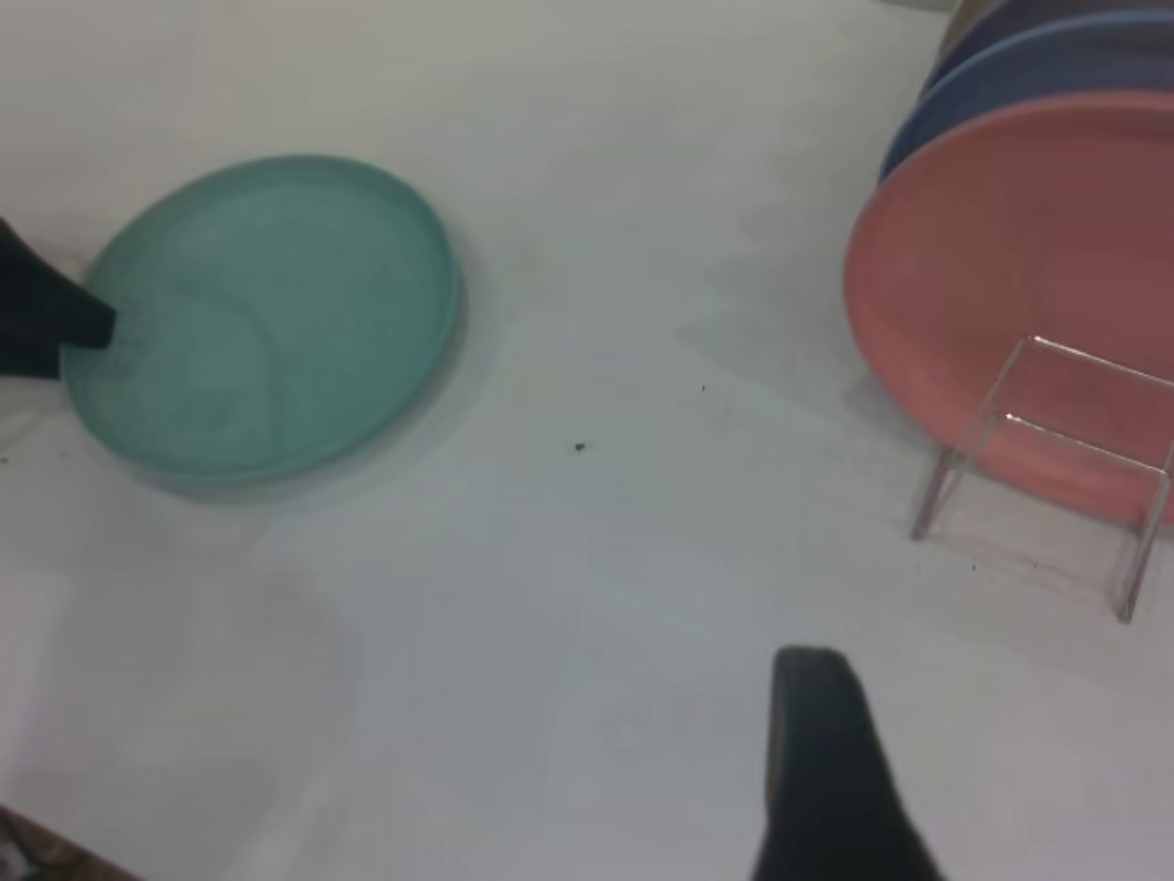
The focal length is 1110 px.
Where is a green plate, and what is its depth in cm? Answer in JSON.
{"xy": [283, 294], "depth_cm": 59.9}
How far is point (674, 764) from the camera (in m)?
0.445
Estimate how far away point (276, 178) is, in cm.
63.6
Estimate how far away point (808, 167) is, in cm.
59.8
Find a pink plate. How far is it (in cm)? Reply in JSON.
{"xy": [1024, 224], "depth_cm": 40.2}
